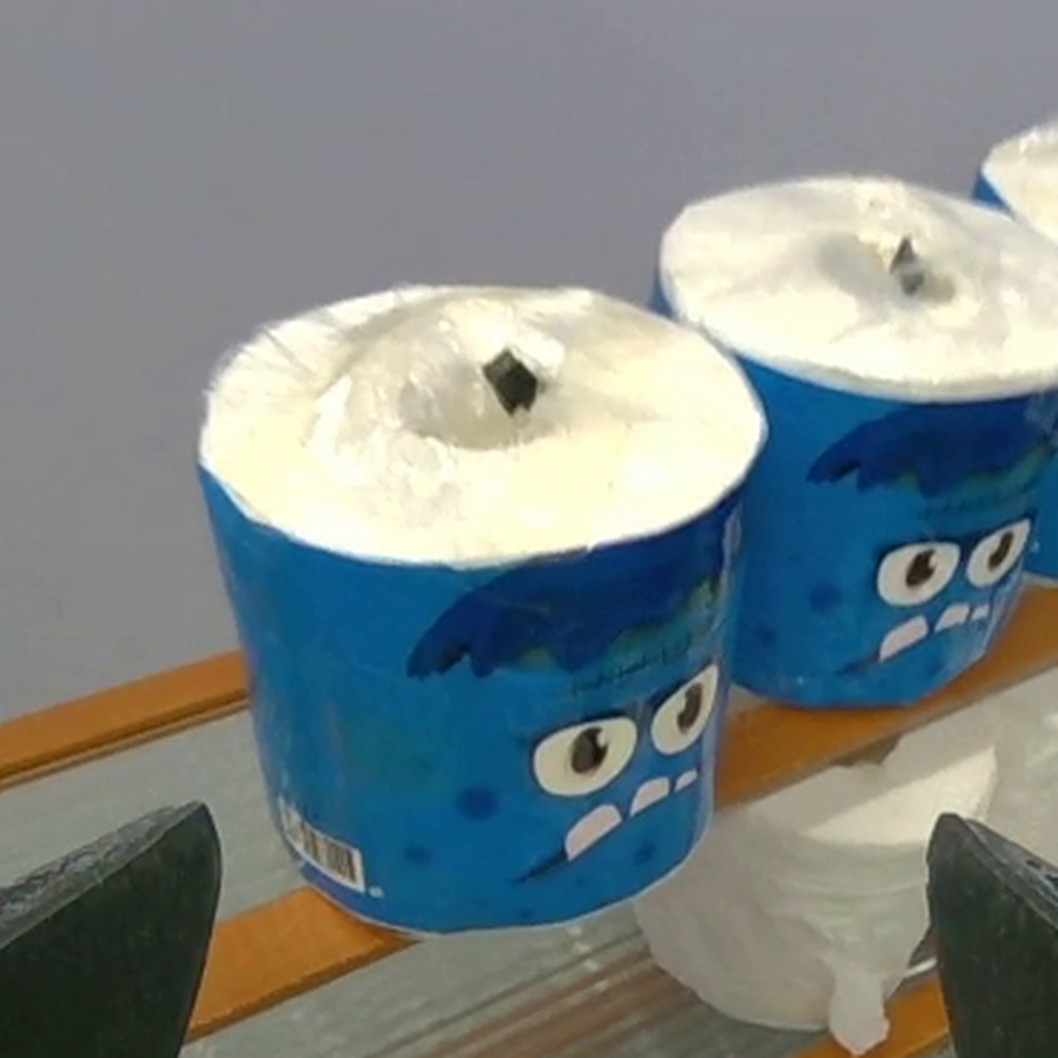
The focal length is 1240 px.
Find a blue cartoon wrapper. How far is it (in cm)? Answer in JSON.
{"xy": [474, 442], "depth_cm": 23.0}
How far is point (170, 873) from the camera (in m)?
0.134
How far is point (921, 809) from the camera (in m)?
0.368
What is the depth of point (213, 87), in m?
0.467
